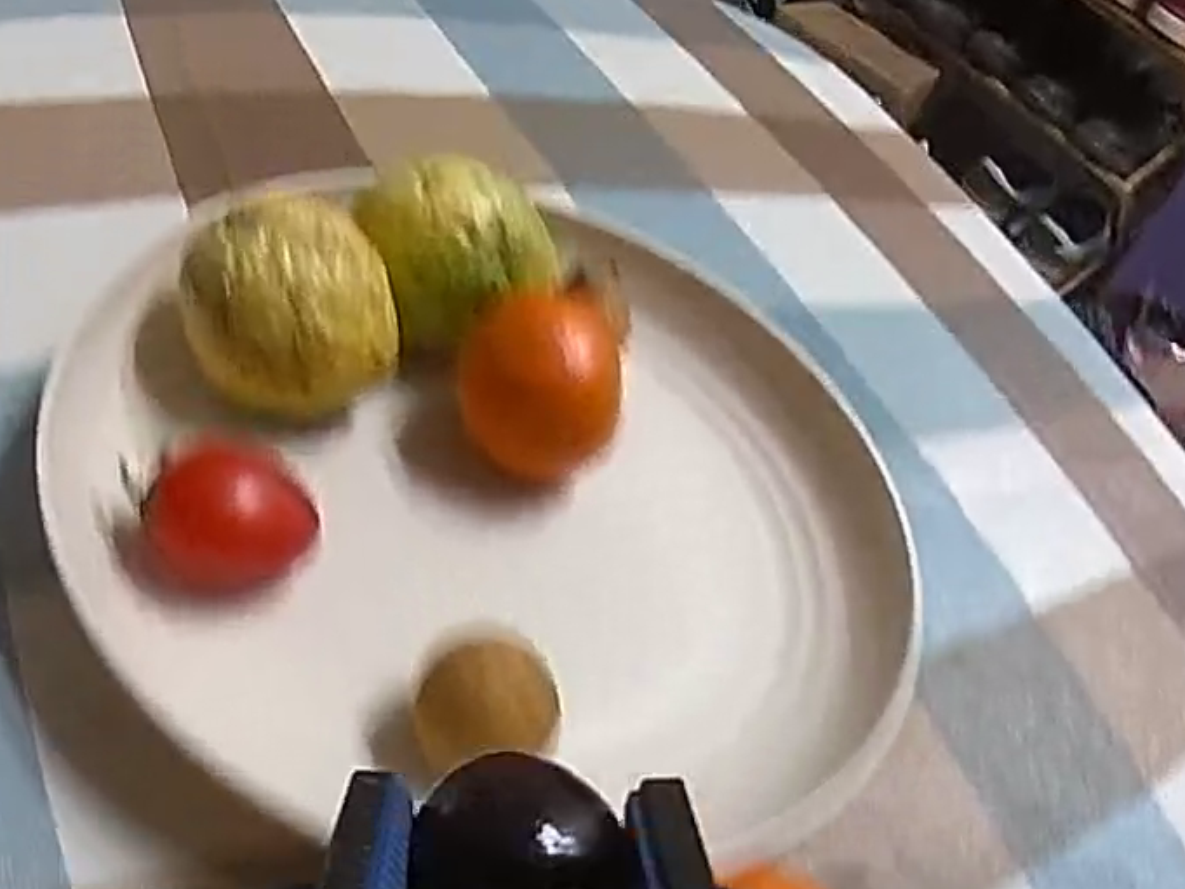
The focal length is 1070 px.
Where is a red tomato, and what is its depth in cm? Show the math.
Location: (225, 514)
Edge pixels: (138, 519), (321, 519)
Size in pixels = 321 - 138 = 183 px
Real size ~ 3.9 cm
Depth = focal length * real size / size in pixels = 1070 * 3.9 / 183 = 22.8 cm
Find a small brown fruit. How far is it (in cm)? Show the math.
Location: (486, 700)
Edge pixels: (407, 712), (556, 688)
Size in pixels = sqrt((556 - 407)**2 + (712 - 688)**2) = 151 px
Real size ~ 3.0 cm
Depth = focal length * real size / size in pixels = 1070 * 3.0 / 151 = 21.3 cm
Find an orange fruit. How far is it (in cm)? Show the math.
Location: (538, 380)
Edge pixels: (531, 487), (543, 286)
Size in pixels = sqrt((543 - 531)**2 + (487 - 286)**2) = 201 px
Real size ~ 5.0 cm
Depth = focal length * real size / size in pixels = 1070 * 5.0 / 201 = 26.6 cm
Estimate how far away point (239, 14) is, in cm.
41.0
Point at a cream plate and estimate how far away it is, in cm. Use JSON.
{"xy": [771, 548], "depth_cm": 28.6}
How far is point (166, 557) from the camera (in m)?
0.216
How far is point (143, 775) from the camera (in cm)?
20.2
